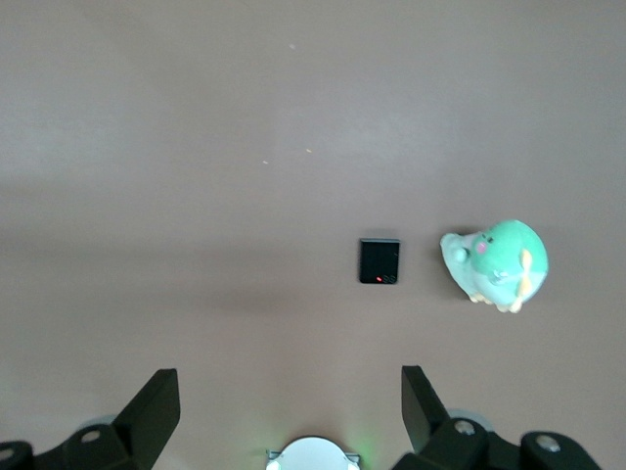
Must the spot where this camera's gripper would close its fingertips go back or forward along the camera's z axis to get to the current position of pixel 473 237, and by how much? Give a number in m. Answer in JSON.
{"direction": "forward", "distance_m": 0.447}

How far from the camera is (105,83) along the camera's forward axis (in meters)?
0.665

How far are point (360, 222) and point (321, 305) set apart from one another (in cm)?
17.1

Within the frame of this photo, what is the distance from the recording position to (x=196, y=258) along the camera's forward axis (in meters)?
0.707

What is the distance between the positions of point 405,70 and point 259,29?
260 millimetres

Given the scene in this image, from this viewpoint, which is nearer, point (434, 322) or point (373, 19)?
point (373, 19)

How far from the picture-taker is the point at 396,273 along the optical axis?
69.7cm

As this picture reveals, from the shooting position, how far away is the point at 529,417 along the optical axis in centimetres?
73.9

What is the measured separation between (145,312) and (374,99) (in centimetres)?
58.1

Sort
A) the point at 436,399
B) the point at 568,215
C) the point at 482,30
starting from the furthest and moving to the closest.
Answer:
the point at 568,215, the point at 482,30, the point at 436,399

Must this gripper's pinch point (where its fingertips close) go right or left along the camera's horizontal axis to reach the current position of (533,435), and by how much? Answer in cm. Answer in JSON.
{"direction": "right", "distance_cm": 6.8}

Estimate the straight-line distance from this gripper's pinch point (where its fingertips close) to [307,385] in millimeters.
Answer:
621

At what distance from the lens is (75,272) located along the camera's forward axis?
2.348 ft

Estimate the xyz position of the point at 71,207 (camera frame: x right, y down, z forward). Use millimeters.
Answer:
(-452, -55, 696)

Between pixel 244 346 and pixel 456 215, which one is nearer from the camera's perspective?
pixel 456 215

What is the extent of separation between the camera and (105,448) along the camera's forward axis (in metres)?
0.098

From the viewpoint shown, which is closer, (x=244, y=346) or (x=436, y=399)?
(x=436, y=399)

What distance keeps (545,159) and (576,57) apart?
17.5 centimetres

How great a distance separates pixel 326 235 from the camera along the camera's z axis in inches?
27.41

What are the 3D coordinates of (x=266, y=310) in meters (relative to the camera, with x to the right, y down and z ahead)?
(-0.093, 0.141, 0.720)

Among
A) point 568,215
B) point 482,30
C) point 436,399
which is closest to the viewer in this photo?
point 436,399

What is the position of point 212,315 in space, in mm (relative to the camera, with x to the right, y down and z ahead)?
(-196, 151, 723)

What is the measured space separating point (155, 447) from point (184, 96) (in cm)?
64.9

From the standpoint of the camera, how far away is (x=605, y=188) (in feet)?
2.202

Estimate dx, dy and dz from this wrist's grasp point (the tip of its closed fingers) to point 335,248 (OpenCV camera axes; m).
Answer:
(0.049, -0.038, 0.535)

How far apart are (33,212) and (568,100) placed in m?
0.986

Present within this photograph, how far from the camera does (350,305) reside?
714mm
